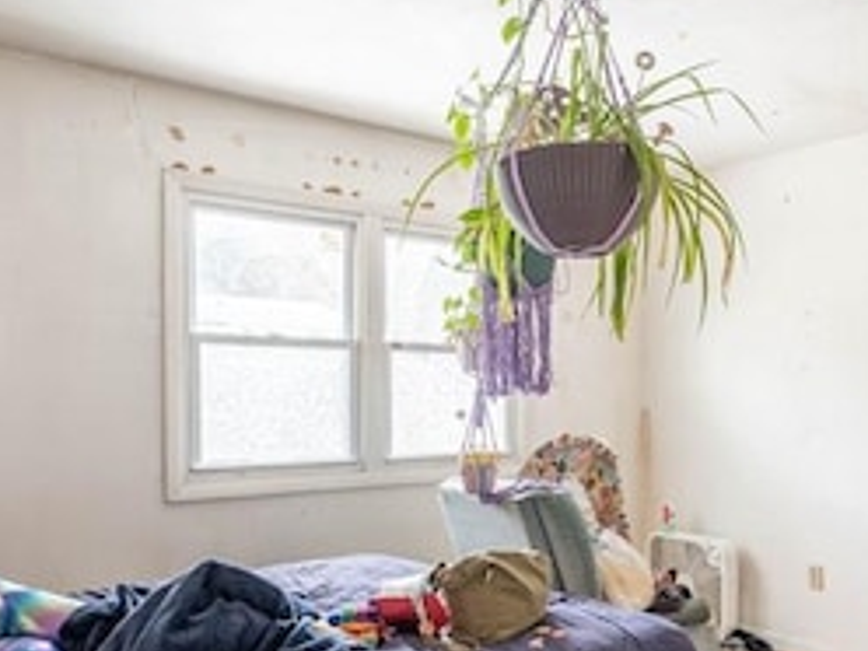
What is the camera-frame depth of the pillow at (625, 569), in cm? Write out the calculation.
Edges: (608, 528), (625, 608)
Real span across the line of sight ≈ 24.4 cm
Apparent span = sqrt((625 - 608)^2 + (608 - 528)^2) = 82 px
Focal length ≈ 940 px
Distance = focal length * real span / apparent span = 940 * 24.4 / 82 = 279.7 cm
